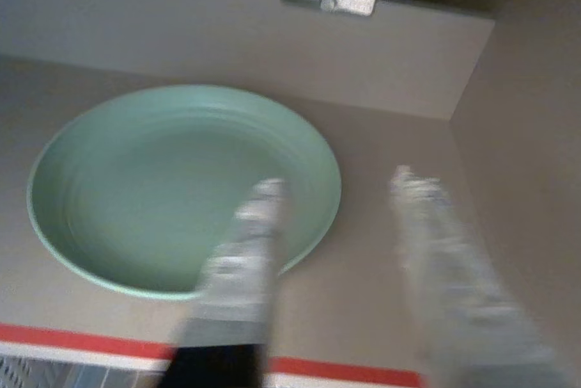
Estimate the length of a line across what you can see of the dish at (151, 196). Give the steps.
Physical span: about 20.3 cm
Opposite edges: (35, 228), (329, 149)
Apparent span = sqrt((329 - 35)^2 + (228 - 149)^2) = 304 px
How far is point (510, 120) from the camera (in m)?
0.28
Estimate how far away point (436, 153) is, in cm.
36.7
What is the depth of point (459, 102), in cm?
38.7
